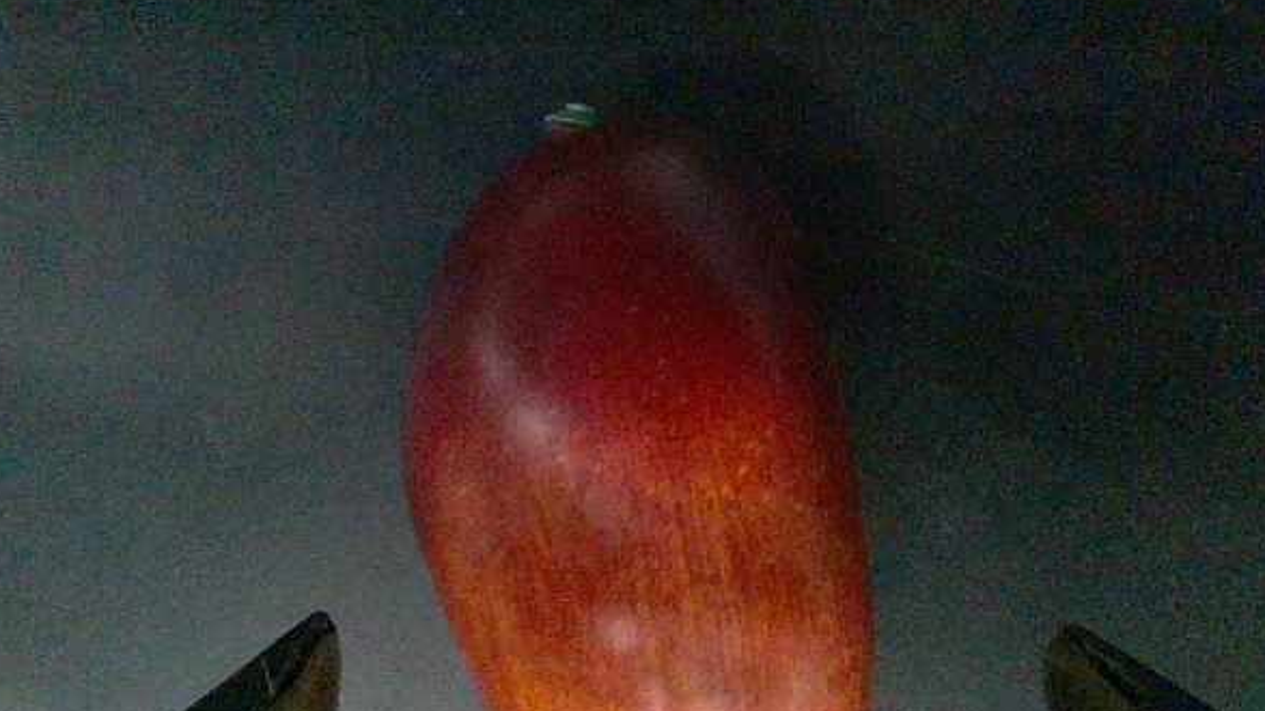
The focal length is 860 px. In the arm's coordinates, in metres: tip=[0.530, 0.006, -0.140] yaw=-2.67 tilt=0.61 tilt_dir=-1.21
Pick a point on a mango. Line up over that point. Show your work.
Mango: pixel (632, 537)
Spot straight below the gripper: (688, 650)
Error right in the image ≈ -0.007 m
Error up in the image ≈ 0.013 m
Image right, in the arm's axes = (cos(yaw), sin(yaw)) = (cos(-2.67), sin(-2.67)) = (-0.891, -0.454)
Image up, in the arm's axes = (-sin(yaw), cos(yaw)) = (0.454, -0.891)
Move = error right × image right + error up × image up = -0.007 × (-0.891, -0.454) + 0.013 × (0.454, -0.891) = (0.012, -0.008) m
Goal = tip + move = (0.530, 0.006) + (0.012, -0.008) = (0.542, -0.002) m
Distance to move = √(0.012² + (-0.008)²) = 0.014 m
Lined up before the move (within 0.02 m)? 0.014 < 0.02, so yes
